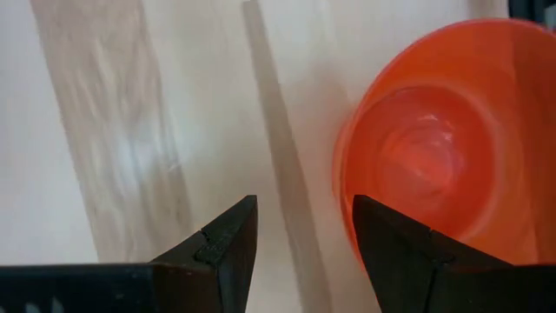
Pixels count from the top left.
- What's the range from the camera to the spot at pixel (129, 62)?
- 13.0 cm
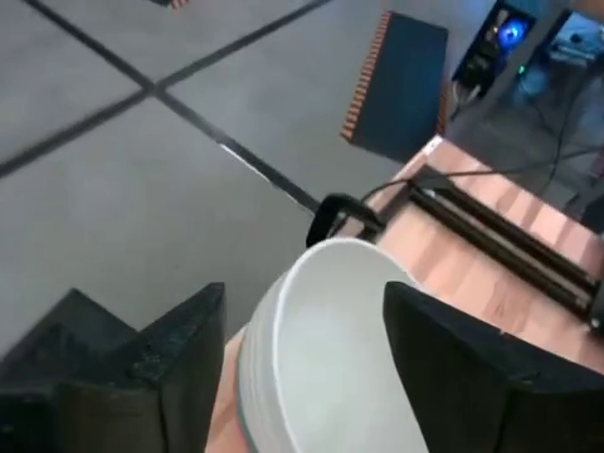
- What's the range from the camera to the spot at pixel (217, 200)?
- 162.7 cm
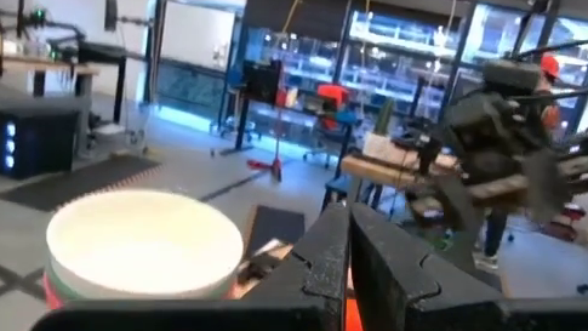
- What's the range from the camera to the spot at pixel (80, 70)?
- 336.4 cm
